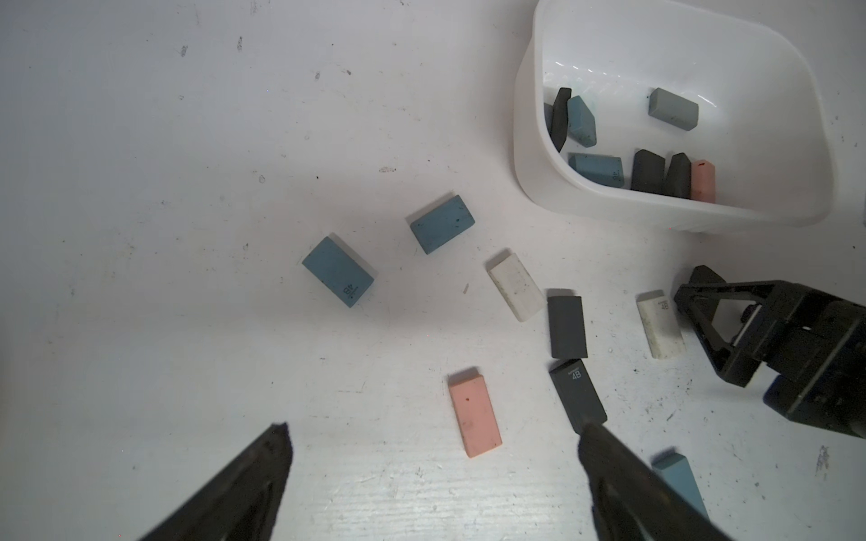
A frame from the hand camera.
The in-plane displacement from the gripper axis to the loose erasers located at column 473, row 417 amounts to 1 inch right and 4 inches down.
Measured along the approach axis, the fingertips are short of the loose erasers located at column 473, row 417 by 3 inches.
